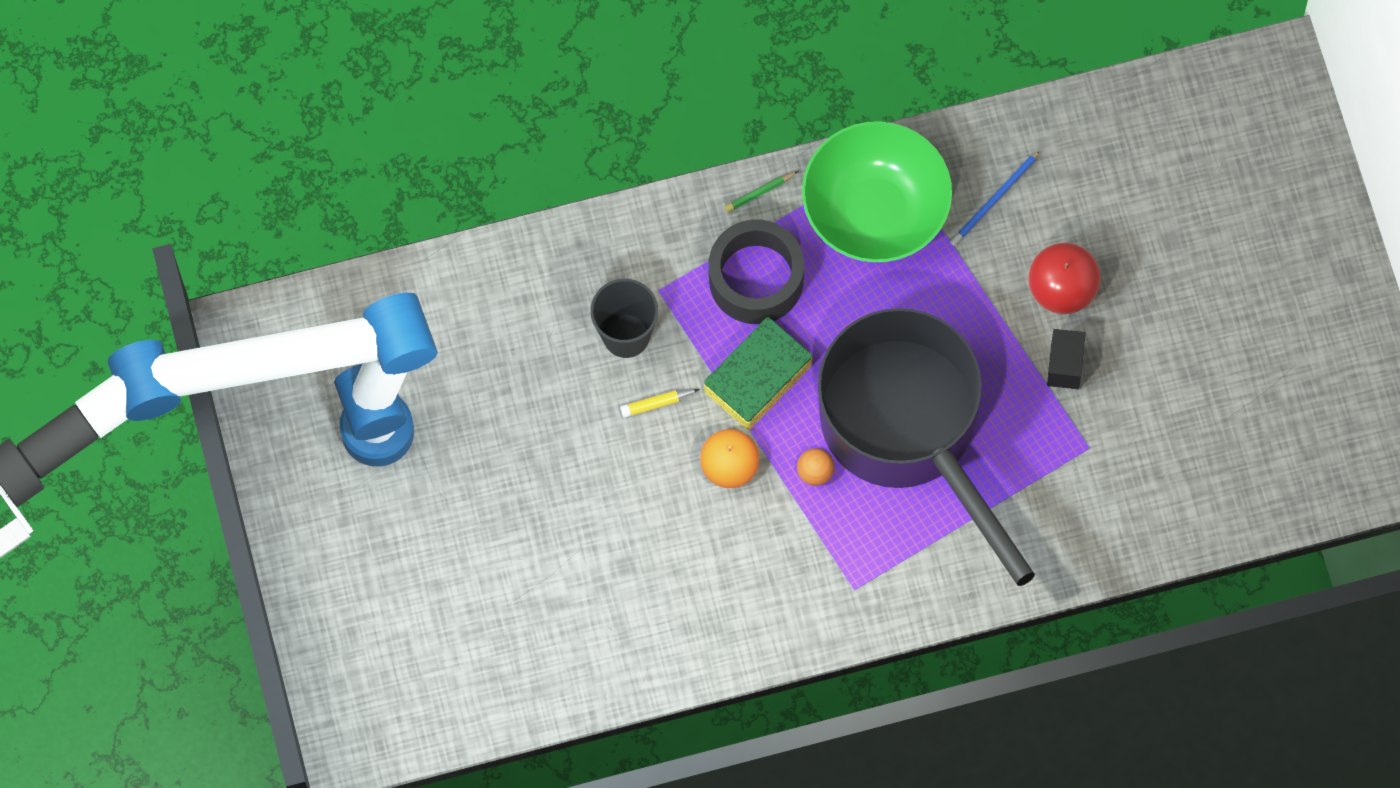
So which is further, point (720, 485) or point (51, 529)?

point (51, 529)

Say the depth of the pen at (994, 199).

about 18.5 feet

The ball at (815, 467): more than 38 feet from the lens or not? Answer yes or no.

no

